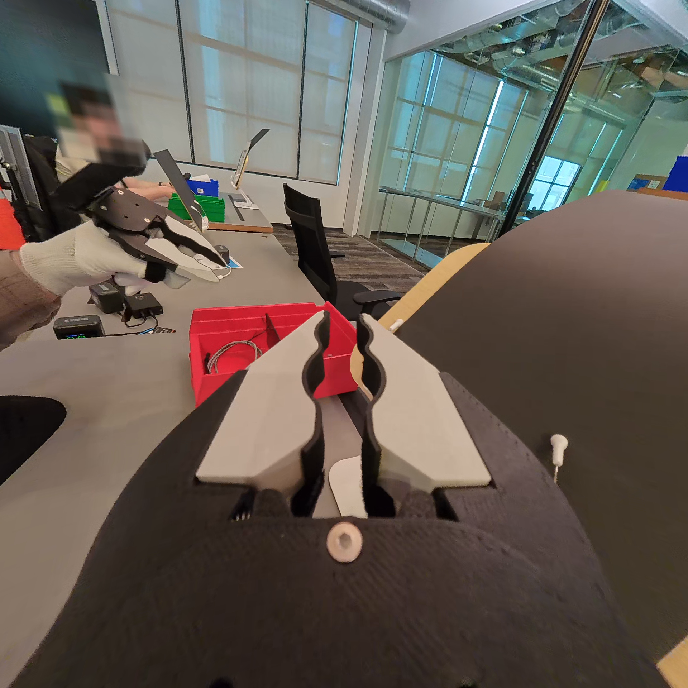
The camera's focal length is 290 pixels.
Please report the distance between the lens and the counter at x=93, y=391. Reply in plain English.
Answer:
0.474 meters or so.
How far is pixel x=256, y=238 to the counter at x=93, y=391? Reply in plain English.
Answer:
They're about 1.346 meters apart.
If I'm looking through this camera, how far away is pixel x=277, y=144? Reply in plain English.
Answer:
It's about 4.436 meters away.
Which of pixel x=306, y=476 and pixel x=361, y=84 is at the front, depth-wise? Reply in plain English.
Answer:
Pixel x=306, y=476, by the look of it.
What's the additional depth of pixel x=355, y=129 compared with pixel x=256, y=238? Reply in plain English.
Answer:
By about 3.088 meters.
